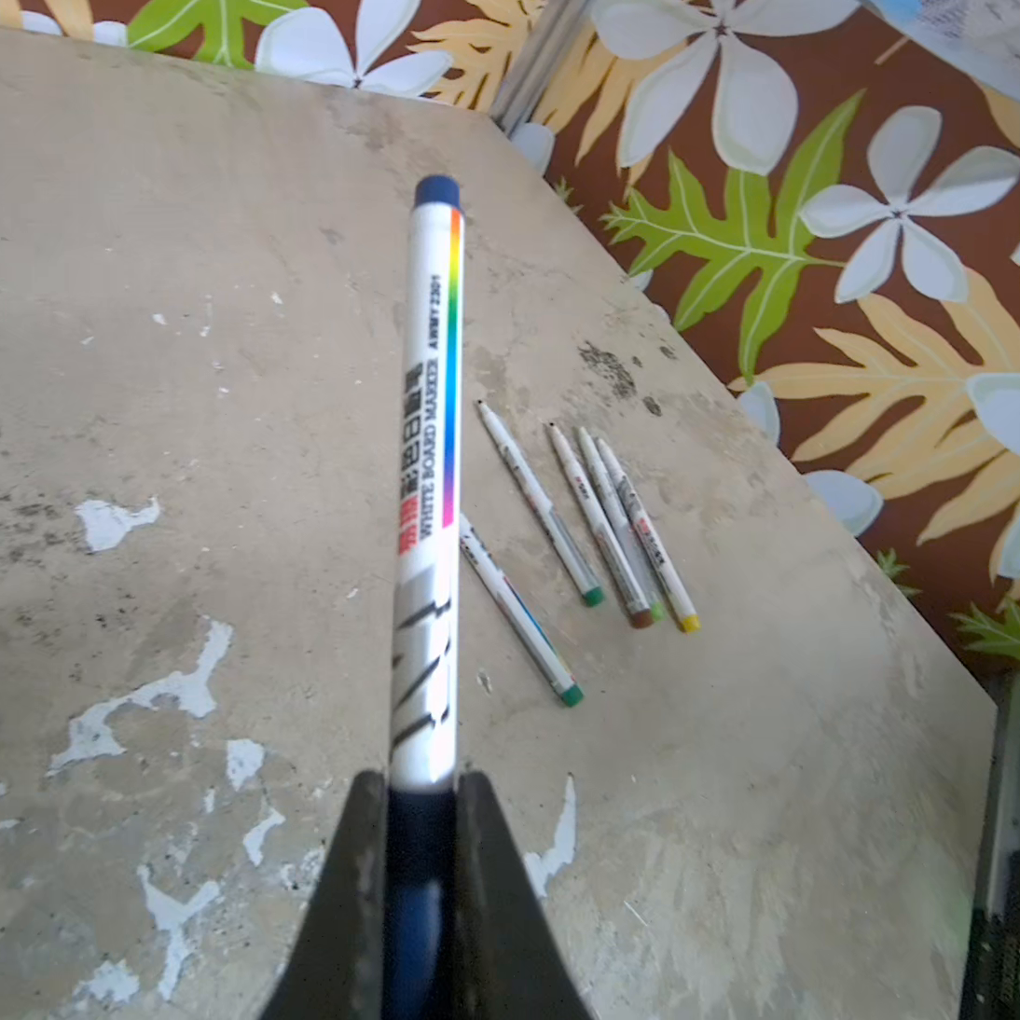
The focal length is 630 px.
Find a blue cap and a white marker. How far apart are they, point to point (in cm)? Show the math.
Blue cap: pixel (437, 190), depth ≈ 11.7 cm
White marker: pixel (581, 571), depth ≈ 34.3 cm
Offset across the image ≈ 13.5 cm
Depth offset = 34.3 - 11.7 = 22.6 cm
Straight-line distance = √(offset across the image² + depth offset²) = √(13.5² + 22.6²) = 26.3 cm
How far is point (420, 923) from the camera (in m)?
0.079
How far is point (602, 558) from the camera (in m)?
0.369
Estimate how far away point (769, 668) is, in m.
0.386
